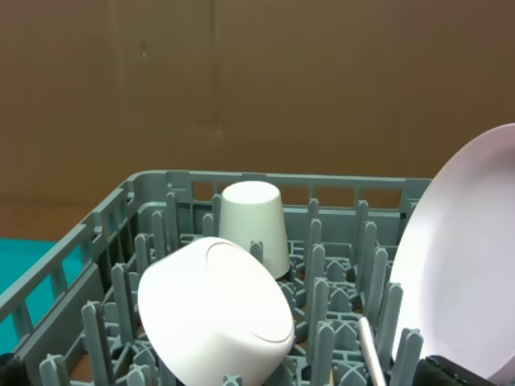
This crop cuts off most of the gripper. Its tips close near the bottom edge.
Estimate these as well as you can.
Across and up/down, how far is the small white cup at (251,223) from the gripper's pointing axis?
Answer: 2.7 cm to the right, 8.8 cm down
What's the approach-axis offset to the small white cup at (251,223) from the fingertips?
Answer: 28.4 cm
